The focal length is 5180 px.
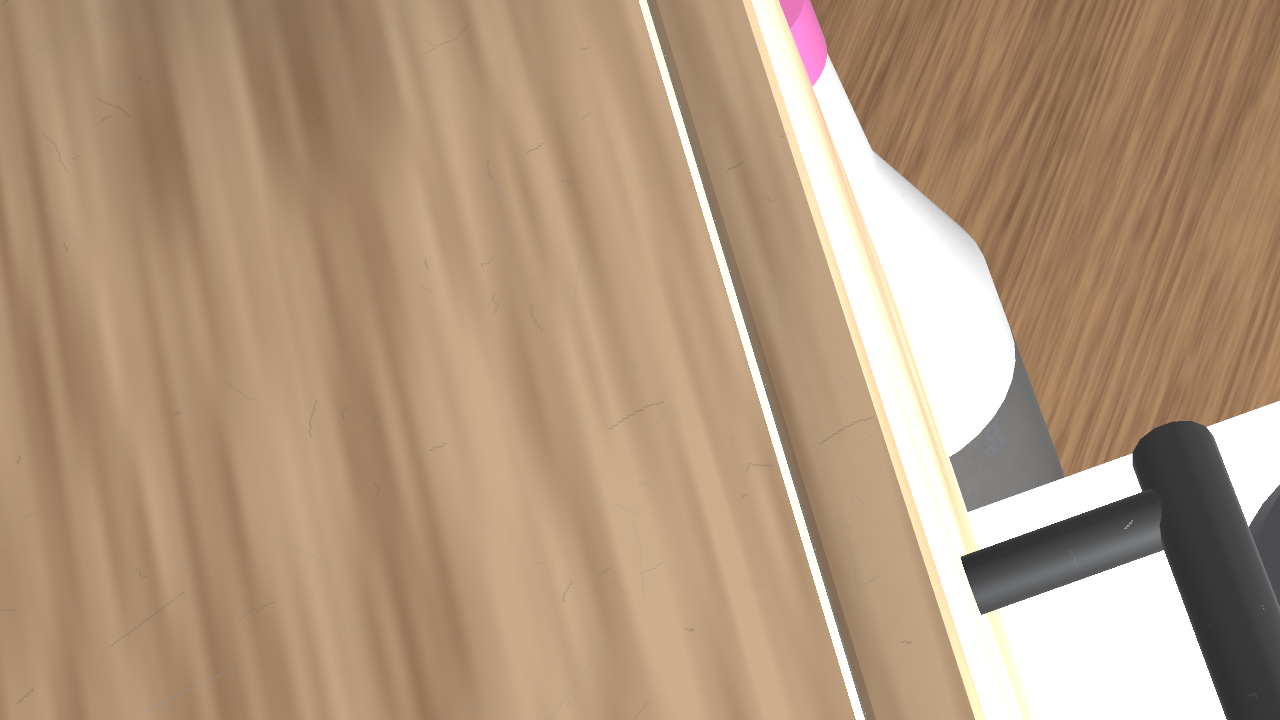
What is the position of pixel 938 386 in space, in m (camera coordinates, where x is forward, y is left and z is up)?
(1.084, -0.062, -0.006)

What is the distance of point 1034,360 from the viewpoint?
4.151 feet

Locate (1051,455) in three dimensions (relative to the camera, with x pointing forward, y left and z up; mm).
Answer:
(1134, -90, -21)

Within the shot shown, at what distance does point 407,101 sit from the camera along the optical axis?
0.612 m

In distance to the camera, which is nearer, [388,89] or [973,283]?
[388,89]

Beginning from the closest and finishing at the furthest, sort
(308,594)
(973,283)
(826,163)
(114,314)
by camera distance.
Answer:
(308,594) → (114,314) → (826,163) → (973,283)

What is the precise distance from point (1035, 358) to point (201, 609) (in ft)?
2.339

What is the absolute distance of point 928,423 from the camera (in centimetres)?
73.2

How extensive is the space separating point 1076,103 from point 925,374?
25.2cm

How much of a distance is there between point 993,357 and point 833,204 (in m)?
0.440

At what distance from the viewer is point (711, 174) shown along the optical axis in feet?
1.997

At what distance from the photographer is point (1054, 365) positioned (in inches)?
49.70

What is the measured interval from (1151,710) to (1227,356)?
0.396m

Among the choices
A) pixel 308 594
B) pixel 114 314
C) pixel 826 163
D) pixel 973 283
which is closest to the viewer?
pixel 308 594

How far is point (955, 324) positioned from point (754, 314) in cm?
49.4

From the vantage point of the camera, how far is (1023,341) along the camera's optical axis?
4.168 ft

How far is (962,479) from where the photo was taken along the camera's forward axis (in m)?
1.104

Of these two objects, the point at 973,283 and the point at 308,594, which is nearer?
the point at 308,594

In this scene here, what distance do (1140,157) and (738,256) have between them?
0.711 metres

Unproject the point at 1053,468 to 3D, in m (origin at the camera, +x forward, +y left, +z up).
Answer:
(1.135, -0.091, -0.024)

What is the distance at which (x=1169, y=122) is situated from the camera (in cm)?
130.4

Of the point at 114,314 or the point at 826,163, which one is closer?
the point at 114,314

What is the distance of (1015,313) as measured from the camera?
50.28 inches
